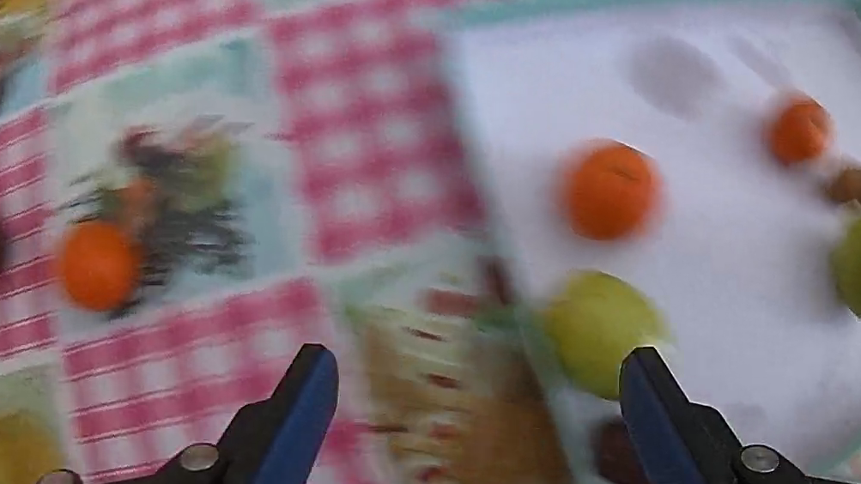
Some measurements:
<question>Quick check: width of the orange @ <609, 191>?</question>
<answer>0.038 m.</answer>
